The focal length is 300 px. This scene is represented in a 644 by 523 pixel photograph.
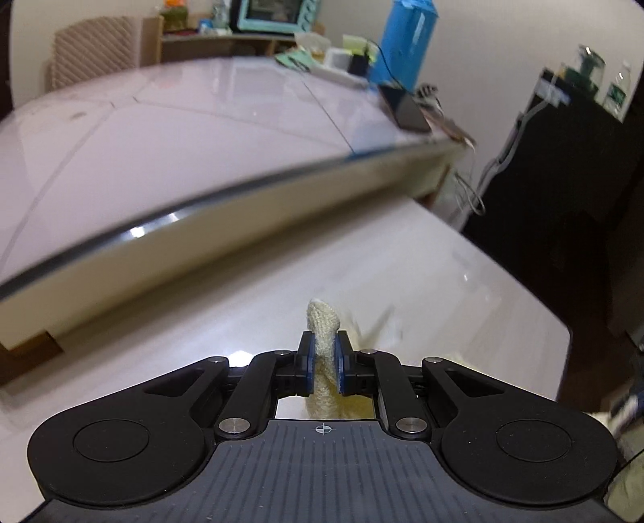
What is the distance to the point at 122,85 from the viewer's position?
483 millimetres

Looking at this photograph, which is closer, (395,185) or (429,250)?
(429,250)

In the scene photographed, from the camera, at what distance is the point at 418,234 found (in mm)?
454

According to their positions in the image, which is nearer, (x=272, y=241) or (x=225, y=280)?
(x=225, y=280)

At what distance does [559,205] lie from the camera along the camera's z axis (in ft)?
2.171

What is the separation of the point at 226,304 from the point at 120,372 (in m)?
0.131

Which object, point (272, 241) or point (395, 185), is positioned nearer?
point (272, 241)

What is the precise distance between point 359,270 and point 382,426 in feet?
1.027

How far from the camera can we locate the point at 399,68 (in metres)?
0.667

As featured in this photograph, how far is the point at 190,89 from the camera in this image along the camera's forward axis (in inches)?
19.25

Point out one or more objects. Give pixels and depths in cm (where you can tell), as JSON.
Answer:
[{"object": "towel", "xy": [322, 326]}, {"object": "blue flask", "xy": [406, 40], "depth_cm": 60.4}, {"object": "larger glass-topped table", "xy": [201, 132]}, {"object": "phone", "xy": [406, 110], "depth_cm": 55.9}, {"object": "black cabinet", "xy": [571, 181], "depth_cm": 60.8}]

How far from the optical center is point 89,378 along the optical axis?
0.652 ft

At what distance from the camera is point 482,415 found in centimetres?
5.8

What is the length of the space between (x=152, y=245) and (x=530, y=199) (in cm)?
92.7

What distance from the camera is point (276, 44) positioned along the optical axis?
126.1cm

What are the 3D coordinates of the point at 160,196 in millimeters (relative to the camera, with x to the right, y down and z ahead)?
(-151, -63, 247)

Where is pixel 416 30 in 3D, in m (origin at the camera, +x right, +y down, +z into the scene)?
(0.246, -0.610, 0.580)

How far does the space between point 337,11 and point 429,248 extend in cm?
152.9
